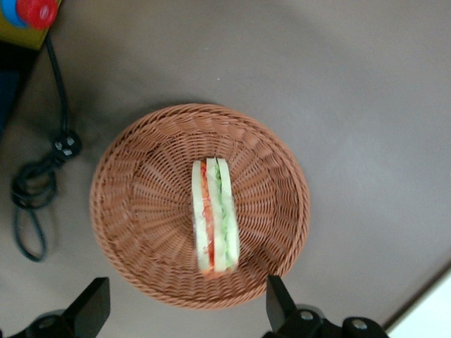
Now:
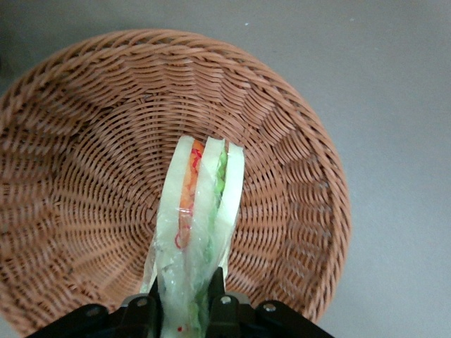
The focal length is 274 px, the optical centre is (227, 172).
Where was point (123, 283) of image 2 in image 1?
[185, 252]
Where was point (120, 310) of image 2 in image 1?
on the gripper
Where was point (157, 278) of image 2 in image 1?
on the gripper
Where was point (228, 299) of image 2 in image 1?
on the gripper
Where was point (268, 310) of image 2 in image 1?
on the gripper
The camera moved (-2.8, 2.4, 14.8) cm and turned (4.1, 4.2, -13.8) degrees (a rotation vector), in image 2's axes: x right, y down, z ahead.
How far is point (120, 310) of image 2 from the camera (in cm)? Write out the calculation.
In image 1: it moves with the camera, so can't triangulate
Depth ≈ 10.8 cm
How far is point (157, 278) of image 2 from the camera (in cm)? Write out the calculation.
In image 1: it moves with the camera, so can't triangulate
Depth ≈ 13.7 cm
